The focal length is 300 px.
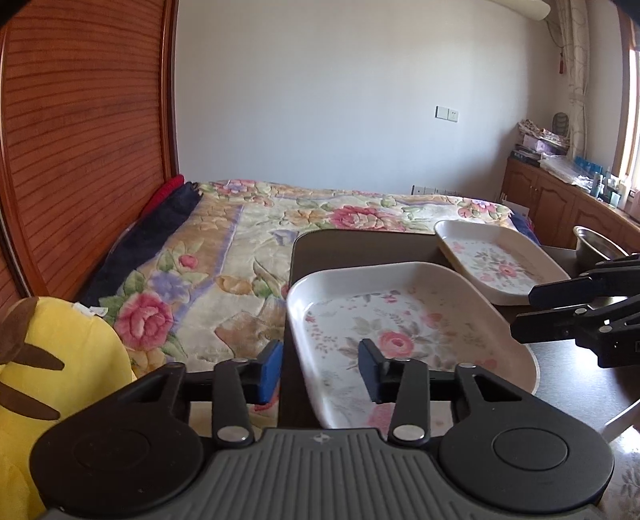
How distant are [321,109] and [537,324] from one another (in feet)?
6.257

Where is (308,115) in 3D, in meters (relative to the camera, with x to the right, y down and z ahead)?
(-0.117, -1.045, 1.703)

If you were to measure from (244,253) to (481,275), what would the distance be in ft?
1.986

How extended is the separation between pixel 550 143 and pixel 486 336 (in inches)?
86.11

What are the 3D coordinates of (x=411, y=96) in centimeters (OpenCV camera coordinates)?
(56.1, -120.6, 165.0)

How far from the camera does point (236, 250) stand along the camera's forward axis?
753mm

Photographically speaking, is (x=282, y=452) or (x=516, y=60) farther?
(x=516, y=60)

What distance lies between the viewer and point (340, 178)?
1.959 m

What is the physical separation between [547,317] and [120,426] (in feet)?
0.645

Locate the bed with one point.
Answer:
[256,247]

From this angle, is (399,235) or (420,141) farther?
(420,141)

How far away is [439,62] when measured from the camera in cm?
150.0

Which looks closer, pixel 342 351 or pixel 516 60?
pixel 342 351

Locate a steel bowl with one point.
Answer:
(596, 244)

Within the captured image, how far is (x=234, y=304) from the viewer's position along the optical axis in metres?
0.601

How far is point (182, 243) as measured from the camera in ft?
2.194

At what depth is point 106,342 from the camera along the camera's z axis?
30.2 centimetres

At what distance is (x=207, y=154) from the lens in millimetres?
1785

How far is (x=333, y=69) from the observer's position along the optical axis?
5.039 feet
